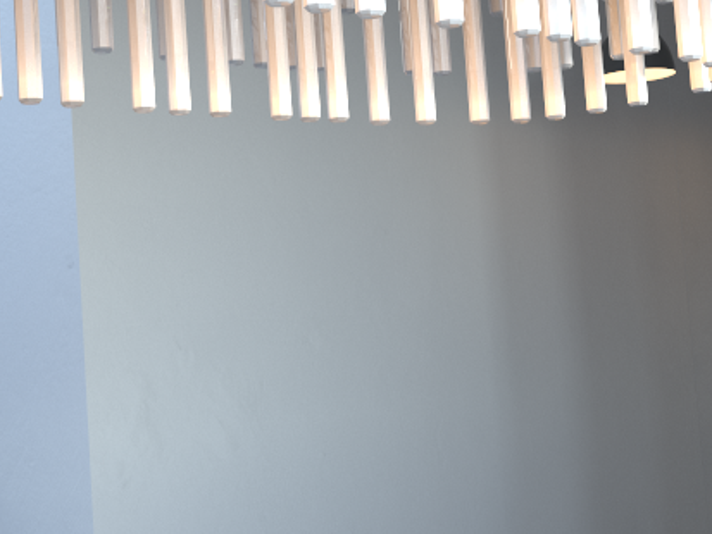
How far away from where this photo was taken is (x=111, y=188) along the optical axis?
449 centimetres

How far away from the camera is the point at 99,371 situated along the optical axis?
4.41 metres

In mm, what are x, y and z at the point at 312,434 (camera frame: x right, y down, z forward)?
(-140, 546, 5023)

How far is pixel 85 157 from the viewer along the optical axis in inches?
174

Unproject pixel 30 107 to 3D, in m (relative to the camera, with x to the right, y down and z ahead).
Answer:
(-0.97, -0.47, 4.54)

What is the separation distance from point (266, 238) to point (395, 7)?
1.12 metres

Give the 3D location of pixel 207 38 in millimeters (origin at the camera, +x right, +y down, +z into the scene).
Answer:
(-83, -127, 849)

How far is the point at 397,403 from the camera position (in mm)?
5348

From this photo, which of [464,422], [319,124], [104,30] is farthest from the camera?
[464,422]

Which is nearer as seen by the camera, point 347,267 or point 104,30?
point 104,30

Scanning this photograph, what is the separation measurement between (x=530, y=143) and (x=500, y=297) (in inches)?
26.3

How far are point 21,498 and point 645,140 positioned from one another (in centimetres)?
338

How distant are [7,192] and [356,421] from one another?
1405 mm

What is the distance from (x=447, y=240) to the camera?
5634 mm

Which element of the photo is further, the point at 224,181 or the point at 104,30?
the point at 224,181

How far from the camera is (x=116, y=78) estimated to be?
454 cm

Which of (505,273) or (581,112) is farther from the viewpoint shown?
(581,112)

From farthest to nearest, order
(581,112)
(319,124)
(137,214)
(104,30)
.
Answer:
(581,112)
(319,124)
(137,214)
(104,30)

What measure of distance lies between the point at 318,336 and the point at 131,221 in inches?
33.4

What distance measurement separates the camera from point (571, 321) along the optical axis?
6.18 m

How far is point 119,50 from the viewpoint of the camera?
4557 mm

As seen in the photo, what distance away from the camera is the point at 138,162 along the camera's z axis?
15.0ft

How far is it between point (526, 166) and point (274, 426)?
5.70 feet
